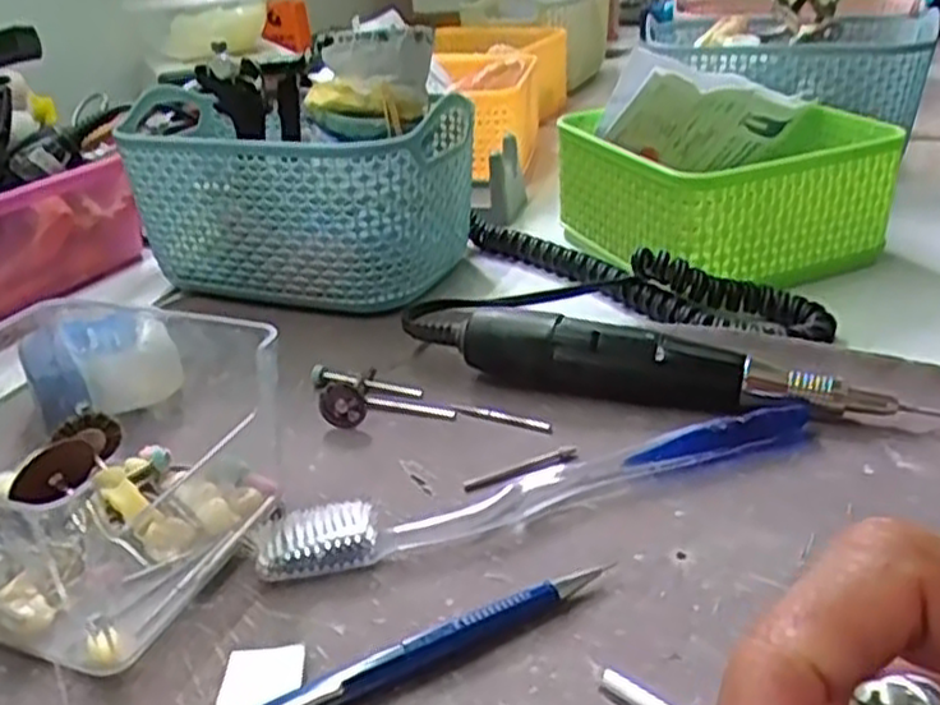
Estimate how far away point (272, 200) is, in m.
0.396
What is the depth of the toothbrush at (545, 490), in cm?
28.5
